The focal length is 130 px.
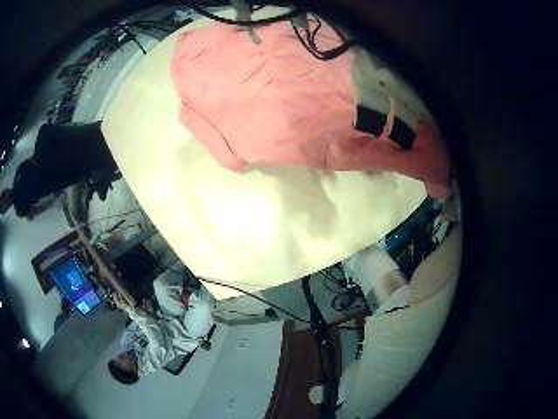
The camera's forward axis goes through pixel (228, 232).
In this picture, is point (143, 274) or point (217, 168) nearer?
point (217, 168)

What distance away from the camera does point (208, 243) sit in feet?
1.006

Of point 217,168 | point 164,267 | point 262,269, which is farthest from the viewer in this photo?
point 164,267

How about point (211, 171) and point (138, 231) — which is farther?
point (138, 231)

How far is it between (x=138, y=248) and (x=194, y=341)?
155.2 centimetres

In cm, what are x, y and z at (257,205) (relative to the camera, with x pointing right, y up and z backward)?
(5.3, 5.0, -23.2)

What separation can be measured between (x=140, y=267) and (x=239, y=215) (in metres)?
2.102

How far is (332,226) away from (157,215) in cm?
40.2

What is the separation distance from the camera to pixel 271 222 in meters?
0.237

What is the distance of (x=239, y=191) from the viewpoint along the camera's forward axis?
23.1 cm

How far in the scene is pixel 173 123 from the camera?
0.206 m

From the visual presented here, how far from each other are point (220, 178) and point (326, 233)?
0.736ft

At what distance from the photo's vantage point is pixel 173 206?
29.5 cm

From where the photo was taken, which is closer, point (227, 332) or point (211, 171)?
point (211, 171)

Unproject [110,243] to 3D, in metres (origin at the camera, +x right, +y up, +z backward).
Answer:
(-2.376, -0.229, -2.074)

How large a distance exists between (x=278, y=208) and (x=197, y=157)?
0.179 m

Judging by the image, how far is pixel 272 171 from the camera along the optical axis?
199 millimetres

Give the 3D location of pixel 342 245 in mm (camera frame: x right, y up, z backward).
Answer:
(227, -26, -204)

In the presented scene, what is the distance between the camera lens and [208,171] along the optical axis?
233 mm

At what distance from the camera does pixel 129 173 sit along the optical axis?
29.9cm

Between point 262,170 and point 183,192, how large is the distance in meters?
0.168

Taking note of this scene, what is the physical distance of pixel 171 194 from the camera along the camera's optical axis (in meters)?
0.282

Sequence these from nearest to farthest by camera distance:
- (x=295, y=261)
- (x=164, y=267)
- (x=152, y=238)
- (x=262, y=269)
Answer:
(x=295, y=261) < (x=262, y=269) < (x=152, y=238) < (x=164, y=267)
